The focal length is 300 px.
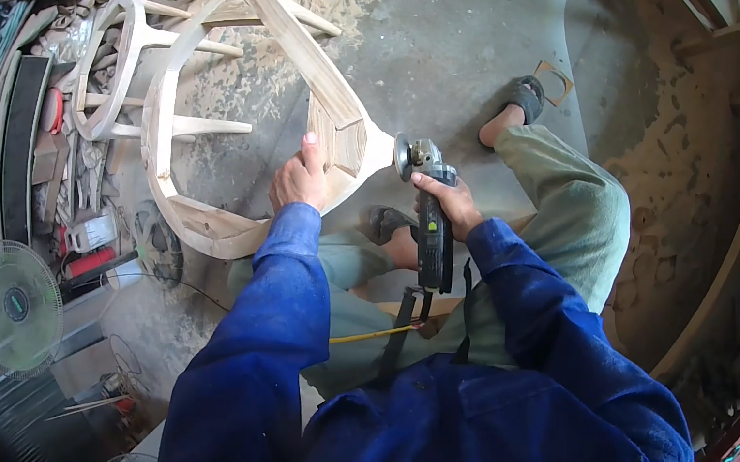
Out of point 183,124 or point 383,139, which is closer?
point 383,139

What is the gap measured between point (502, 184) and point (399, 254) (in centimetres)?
36.6

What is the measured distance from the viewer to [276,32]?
0.39m

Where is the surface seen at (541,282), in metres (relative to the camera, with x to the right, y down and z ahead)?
(0.221, 0.063, 0.335)

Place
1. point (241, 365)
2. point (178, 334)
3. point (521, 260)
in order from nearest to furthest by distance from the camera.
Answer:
point (241, 365), point (521, 260), point (178, 334)

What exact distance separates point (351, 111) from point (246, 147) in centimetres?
71.3

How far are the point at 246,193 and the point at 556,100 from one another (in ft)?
3.43

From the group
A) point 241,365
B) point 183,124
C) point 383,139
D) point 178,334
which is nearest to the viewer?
point 241,365

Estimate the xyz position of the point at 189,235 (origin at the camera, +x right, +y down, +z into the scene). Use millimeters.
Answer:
(-369, 4, 532)

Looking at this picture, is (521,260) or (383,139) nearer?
(521,260)

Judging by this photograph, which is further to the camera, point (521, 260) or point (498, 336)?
point (498, 336)

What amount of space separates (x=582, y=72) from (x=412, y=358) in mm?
892

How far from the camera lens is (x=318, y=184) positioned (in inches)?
15.99

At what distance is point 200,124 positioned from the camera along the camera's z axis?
2.154 feet

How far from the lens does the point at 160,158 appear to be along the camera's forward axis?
519 mm

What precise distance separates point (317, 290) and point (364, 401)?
0.572 feet

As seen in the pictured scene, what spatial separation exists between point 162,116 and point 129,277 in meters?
1.38

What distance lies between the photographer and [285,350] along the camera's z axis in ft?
0.90

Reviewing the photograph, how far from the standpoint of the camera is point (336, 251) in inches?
24.50

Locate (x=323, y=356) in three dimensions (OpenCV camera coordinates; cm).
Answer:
(-5.3, 14.1, 31.2)

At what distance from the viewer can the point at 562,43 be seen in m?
0.60

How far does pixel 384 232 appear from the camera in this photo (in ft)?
2.83

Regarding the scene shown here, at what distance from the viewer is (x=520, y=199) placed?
760 mm
